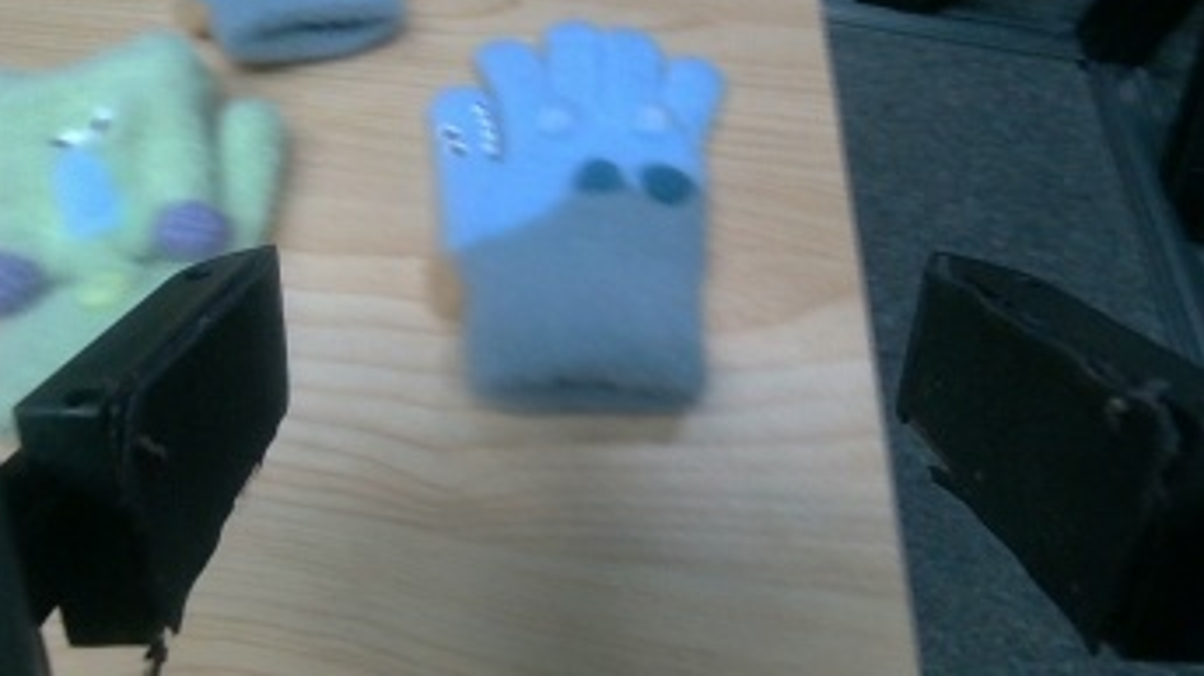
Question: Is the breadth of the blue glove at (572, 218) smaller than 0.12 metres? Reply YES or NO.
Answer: YES

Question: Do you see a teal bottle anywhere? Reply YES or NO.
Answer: NO

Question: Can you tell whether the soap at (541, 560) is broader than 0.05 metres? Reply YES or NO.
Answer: I can't spot any soap.

